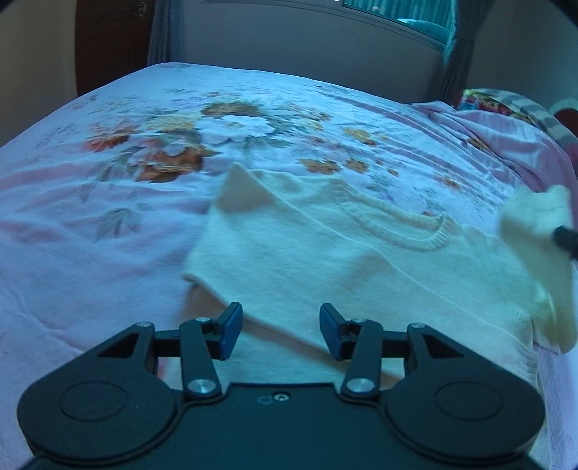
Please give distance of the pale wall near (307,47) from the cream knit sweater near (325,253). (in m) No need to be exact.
1.68
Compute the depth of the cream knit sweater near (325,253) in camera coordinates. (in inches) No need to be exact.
9
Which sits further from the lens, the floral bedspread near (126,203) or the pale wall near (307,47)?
pale wall
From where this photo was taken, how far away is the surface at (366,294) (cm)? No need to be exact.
22
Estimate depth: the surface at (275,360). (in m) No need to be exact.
0.16
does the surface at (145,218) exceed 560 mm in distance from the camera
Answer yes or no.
no
